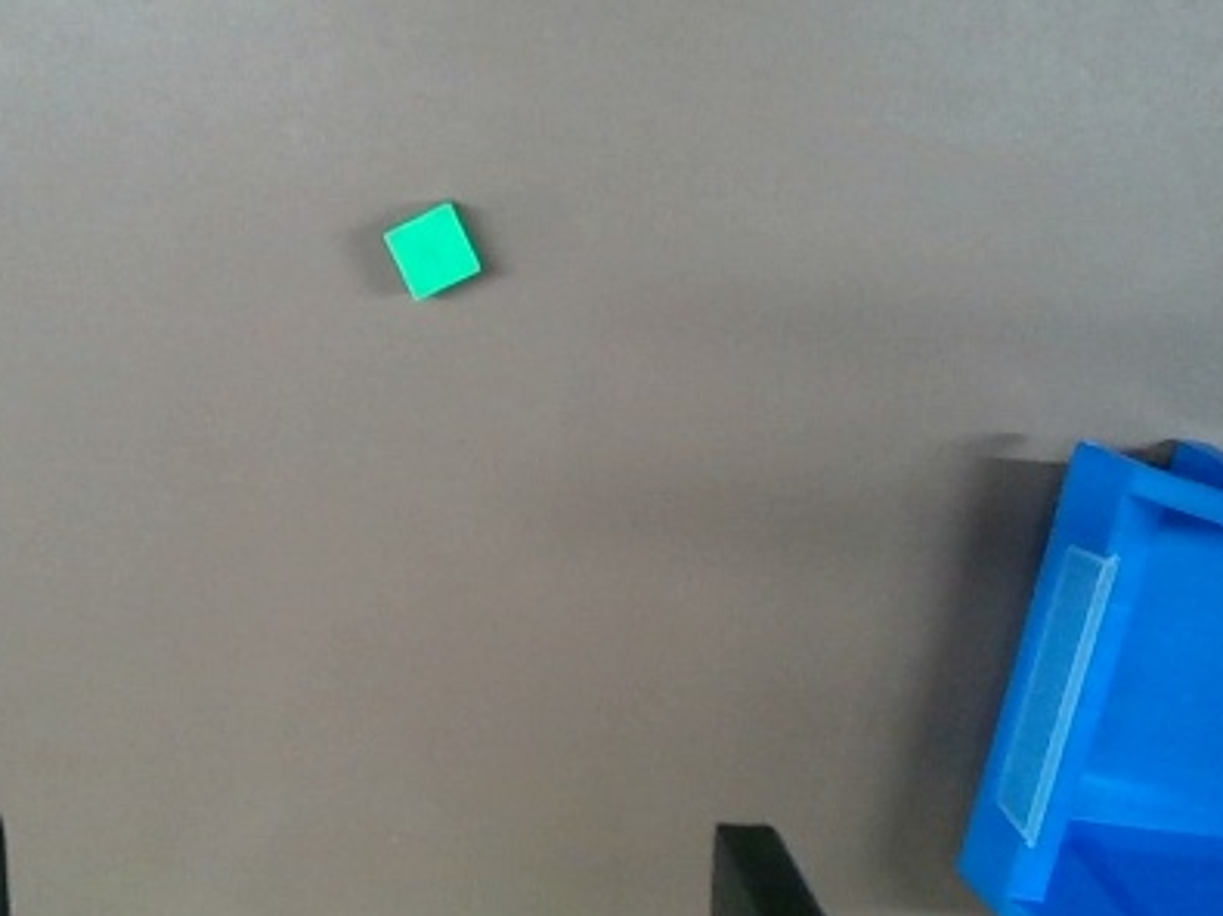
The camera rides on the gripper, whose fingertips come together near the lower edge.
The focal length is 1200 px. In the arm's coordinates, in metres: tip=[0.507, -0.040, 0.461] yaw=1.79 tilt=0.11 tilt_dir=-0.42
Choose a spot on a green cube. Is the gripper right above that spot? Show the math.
Green cube: at (435, 252)
Where the gripper would land: (476, 411)
Gap right in the image ≈ -0.017 m
Gap up in the image ≈ 0.081 m
Image right, in the arm's axes = (cos(yaw), sin(yaw)) = (cos(1.79), sin(1.79)) = (-0.217, 0.976)
Image up, in the arm's axes = (-sin(yaw), cos(yaw)) = (-0.976, -0.217)
Move = gap right × image right + gap up × image up = -0.017 × (-0.217, 0.976) + 0.081 × (-0.976, -0.217) = (-0.075, -0.034) m
Target = tip + move = (0.507, -0.040) + (-0.075, -0.034) = (0.432, -0.074) m
Distance to move = √((-0.075)² + (-0.034)²) = 0.082 m
Lined up (within 0.02 m)? 0.082 ≥ 0.02, so no
